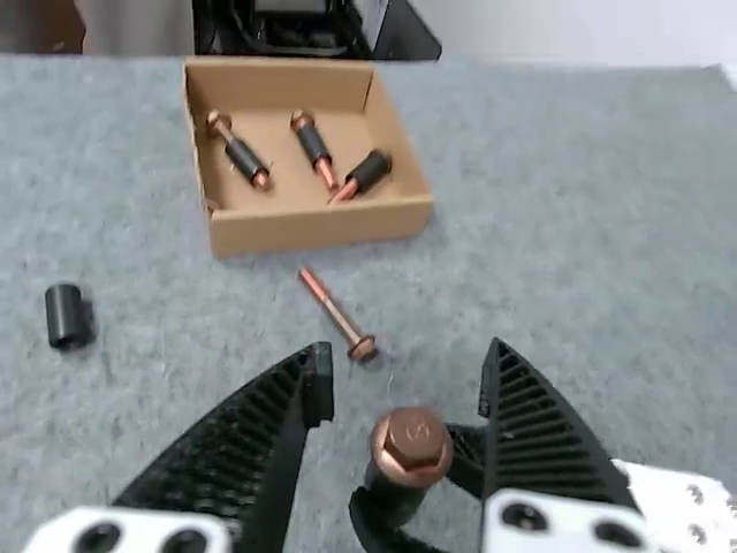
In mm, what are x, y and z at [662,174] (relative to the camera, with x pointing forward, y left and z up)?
(485, -285, 88)

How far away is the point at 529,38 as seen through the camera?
0.83m

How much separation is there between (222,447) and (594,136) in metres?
0.50

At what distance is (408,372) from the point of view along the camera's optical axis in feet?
1.10

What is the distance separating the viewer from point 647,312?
0.40 m

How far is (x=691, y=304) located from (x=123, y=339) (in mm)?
413

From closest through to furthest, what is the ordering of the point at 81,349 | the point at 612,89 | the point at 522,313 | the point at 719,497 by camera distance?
the point at 719,497 < the point at 81,349 < the point at 522,313 < the point at 612,89

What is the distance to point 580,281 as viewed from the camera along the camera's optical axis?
409 mm

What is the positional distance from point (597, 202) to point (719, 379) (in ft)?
0.55

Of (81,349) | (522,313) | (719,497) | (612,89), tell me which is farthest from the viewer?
(612,89)

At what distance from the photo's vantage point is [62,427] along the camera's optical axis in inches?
11.37

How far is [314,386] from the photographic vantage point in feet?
0.41

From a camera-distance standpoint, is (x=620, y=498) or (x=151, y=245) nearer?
(x=620, y=498)

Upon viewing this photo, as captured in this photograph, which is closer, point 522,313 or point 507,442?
point 507,442

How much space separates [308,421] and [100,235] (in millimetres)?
282

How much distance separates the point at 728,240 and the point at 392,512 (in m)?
0.44

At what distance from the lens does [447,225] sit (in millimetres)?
419

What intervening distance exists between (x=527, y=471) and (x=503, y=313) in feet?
0.98

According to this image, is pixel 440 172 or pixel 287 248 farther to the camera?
pixel 440 172

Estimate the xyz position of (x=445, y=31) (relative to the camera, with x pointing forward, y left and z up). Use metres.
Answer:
(1.026, -0.178, 0.465)

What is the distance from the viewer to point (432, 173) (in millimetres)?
443

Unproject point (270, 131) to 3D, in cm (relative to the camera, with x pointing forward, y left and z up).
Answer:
(41.5, 6.7, 10.9)

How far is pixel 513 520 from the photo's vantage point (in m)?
0.08
